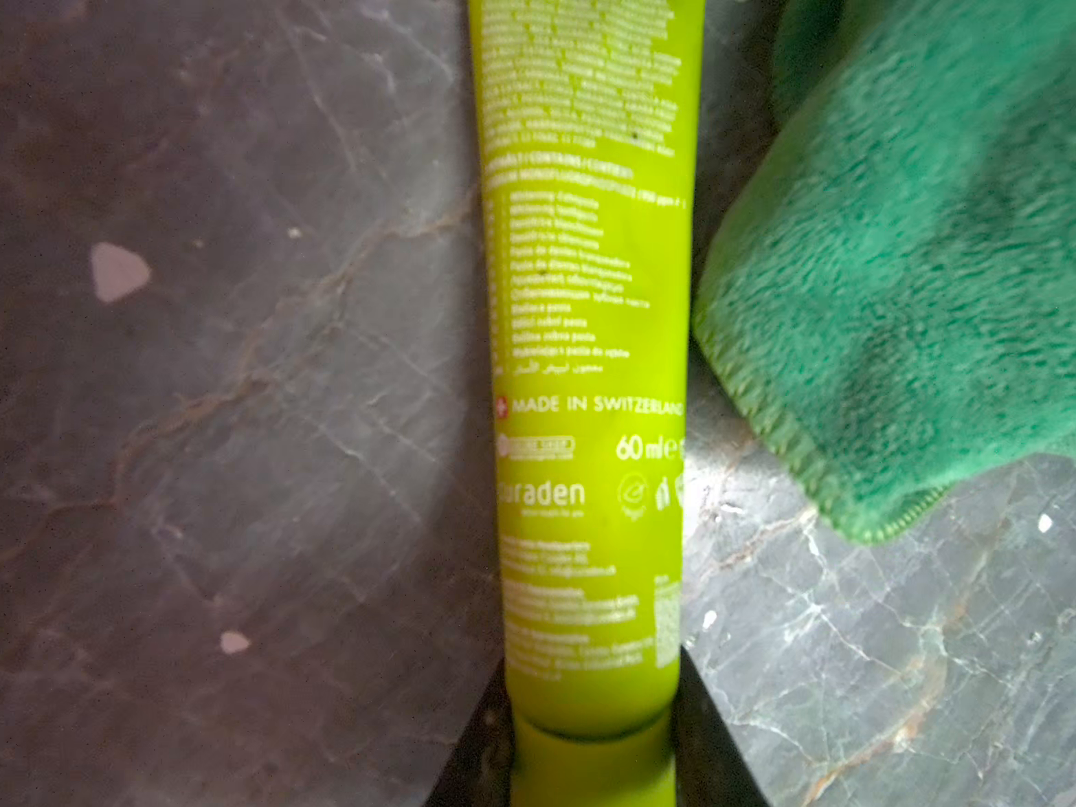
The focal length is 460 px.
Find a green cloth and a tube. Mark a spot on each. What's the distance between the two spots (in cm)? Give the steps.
Green cloth: at (980, 282), depth ≈ 7.7 cm
Tube: at (586, 70), depth ≈ 7.7 cm
Gap in the image plane ≈ 7.4 cm
Depth gap = 7.7 − 7.7 = 0.0 cm
Straight-line distance = √(gap in the image plane² + depth gap²) = √(7.4² + 0.0²) = 7.4 cm
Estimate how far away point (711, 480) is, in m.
0.104
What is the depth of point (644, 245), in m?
0.079
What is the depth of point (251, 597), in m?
0.085
